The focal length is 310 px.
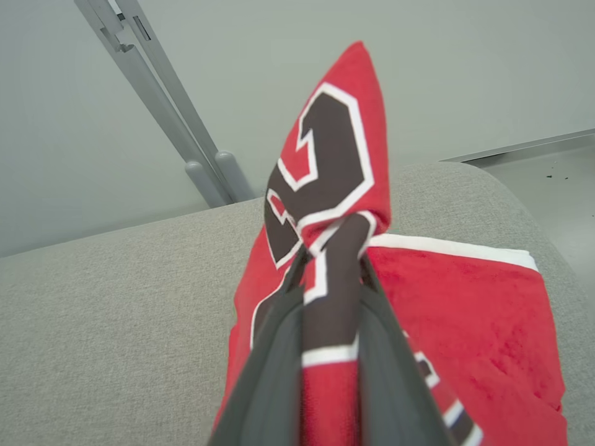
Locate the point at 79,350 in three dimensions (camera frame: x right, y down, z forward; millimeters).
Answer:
(-204, 120, 293)

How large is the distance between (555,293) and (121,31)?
0.633 meters

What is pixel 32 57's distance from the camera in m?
0.478

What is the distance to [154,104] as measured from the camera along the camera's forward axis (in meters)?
0.556

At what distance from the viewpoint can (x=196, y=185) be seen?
0.708 m

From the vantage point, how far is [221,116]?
593 mm

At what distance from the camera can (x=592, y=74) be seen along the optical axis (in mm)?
569

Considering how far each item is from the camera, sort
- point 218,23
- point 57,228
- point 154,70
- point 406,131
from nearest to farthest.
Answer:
point 218,23
point 154,70
point 406,131
point 57,228

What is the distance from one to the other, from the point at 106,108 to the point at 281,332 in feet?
2.075

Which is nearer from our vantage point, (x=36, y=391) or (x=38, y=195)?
(x=36, y=391)

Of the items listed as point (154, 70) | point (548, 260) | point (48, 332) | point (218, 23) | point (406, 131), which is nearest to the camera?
point (548, 260)

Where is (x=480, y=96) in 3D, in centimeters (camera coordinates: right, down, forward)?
(37.7, -26.0, 59.8)

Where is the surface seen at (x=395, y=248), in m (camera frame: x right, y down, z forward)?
(0.083, 0.022, 0.253)

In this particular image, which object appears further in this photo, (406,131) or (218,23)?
(406,131)

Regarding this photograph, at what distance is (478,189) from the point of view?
33.7 cm

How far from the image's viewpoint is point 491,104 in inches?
24.13

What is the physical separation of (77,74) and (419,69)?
584 millimetres

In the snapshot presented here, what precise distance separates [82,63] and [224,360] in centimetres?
51.8

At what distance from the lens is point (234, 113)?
23.24 inches

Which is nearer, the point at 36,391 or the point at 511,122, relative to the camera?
the point at 36,391

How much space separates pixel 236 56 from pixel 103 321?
1.424 feet

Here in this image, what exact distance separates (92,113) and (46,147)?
13.3 cm

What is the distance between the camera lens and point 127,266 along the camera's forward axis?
356 millimetres
